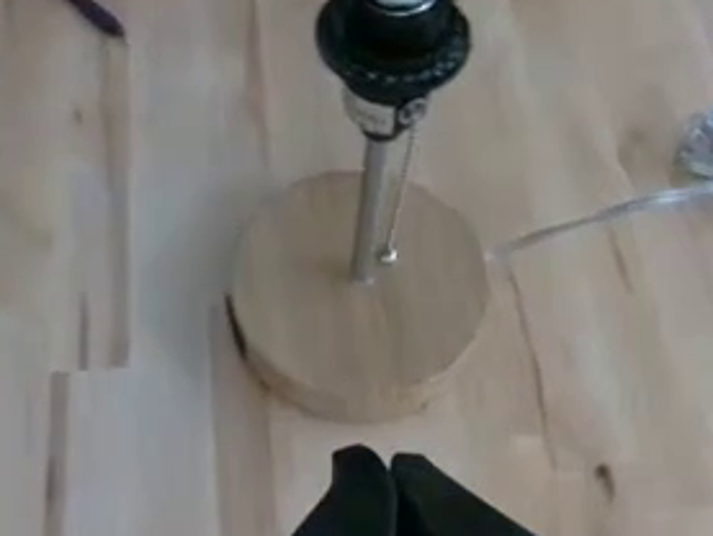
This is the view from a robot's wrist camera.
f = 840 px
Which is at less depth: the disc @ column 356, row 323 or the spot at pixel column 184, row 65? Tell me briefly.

the disc @ column 356, row 323

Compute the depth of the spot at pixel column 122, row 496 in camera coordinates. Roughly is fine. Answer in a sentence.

That's 410 millimetres.

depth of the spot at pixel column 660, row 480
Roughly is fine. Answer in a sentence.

I'd estimate 433 millimetres.

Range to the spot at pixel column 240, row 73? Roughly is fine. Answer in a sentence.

I'd say 557 millimetres.

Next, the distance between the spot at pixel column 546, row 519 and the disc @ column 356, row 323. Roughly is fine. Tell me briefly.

roughly 139 millimetres

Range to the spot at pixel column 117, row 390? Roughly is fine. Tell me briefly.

439 millimetres from the camera.

